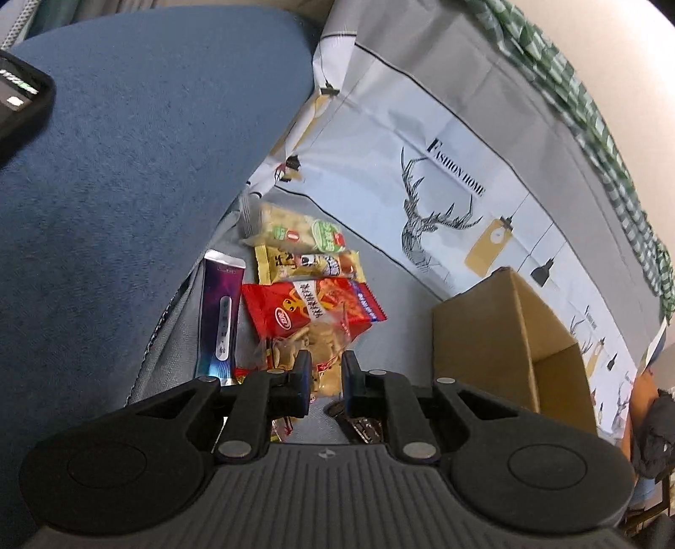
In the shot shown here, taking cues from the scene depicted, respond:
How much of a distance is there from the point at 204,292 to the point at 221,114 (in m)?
0.14

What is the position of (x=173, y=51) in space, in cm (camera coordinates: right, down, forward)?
(-9.0, -13.2, 12.6)

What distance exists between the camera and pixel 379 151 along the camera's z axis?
0.47 meters

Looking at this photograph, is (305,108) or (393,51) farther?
(393,51)

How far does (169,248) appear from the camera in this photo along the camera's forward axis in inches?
4.76

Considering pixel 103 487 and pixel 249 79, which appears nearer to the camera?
pixel 103 487

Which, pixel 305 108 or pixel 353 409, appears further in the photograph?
pixel 305 108

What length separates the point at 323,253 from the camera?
322 millimetres

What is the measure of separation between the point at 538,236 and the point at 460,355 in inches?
15.09

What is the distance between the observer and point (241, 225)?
0.29 m

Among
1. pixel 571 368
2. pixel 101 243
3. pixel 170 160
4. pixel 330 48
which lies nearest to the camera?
pixel 101 243

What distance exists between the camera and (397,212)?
50.0 centimetres

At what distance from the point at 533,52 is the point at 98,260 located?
2.048ft

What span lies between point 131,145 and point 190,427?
101mm

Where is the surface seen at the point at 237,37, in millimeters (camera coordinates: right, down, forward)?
(-78, -207, 197)

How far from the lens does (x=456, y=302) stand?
15.54 inches

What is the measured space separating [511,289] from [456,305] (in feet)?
0.29

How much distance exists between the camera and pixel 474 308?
359mm

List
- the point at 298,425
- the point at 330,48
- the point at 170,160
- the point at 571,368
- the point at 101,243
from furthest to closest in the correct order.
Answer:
the point at 571,368
the point at 330,48
the point at 298,425
the point at 170,160
the point at 101,243

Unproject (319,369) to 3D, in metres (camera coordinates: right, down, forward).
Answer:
(-0.008, 0.065, 0.228)

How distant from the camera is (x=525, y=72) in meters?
0.37

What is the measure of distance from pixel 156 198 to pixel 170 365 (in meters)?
0.13

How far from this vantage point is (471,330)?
347 millimetres
